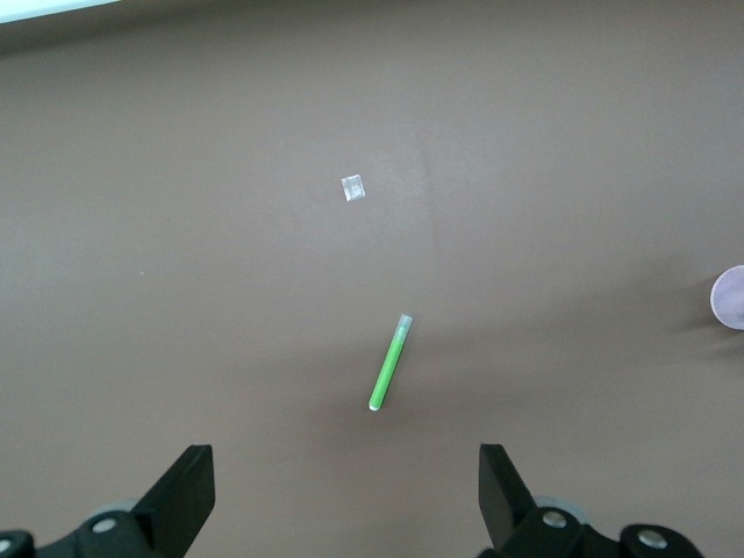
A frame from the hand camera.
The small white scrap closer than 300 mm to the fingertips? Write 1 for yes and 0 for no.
0
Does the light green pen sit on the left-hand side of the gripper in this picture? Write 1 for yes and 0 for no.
0
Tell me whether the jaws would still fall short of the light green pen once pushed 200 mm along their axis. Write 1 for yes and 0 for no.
1
